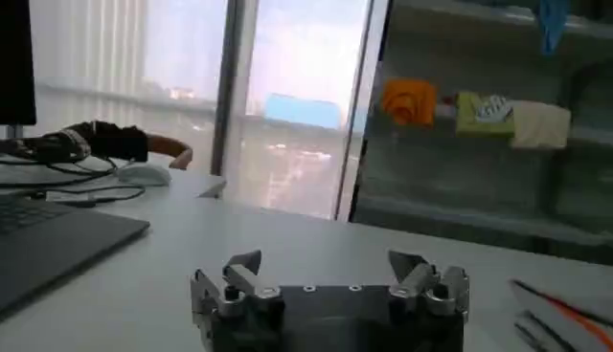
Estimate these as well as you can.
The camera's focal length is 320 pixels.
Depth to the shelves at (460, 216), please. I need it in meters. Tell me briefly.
Somewhere near 1.13 m.

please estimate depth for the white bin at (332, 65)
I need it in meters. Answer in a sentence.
I'd need a view that shows the white bin, and this one doesn't.

